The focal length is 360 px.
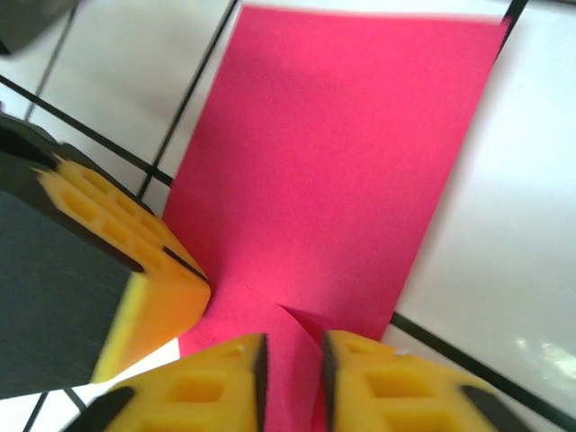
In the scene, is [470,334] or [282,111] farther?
[282,111]

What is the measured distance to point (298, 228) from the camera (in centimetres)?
11.8

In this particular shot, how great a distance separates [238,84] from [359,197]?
66mm

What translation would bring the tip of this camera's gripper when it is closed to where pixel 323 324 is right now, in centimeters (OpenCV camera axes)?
(0.9, -0.2, 1.7)

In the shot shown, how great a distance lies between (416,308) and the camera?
0.333ft

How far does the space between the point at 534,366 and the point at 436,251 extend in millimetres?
36

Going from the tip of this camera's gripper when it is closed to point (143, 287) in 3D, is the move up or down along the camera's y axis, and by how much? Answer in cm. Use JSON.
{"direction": "up", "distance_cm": 1.7}

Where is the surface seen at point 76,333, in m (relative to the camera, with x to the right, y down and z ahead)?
(-0.053, 0.029, 0.089)

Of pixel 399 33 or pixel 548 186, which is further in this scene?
pixel 399 33

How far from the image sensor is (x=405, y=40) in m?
0.113

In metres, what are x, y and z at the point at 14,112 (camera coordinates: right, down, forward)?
(-0.153, -0.060, 0.197)

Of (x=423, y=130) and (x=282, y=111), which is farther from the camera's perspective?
(x=282, y=111)

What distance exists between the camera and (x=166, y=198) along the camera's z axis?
144mm

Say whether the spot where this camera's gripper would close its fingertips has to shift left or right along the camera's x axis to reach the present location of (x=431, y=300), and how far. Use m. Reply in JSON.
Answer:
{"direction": "right", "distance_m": 0.039}

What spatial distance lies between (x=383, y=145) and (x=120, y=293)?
86 mm

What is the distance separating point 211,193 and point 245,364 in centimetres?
7.6

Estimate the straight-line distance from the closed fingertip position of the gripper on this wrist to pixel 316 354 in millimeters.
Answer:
19

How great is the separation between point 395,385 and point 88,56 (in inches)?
7.83

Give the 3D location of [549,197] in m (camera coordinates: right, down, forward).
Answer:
(0.069, -0.006, 0.092)

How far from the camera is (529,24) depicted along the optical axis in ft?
0.326

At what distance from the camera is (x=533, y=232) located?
9.3 centimetres

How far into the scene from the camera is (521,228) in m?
0.094

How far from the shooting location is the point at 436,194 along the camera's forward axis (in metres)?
0.102

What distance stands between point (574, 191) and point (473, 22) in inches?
2.23

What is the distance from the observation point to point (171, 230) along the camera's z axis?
0.459ft
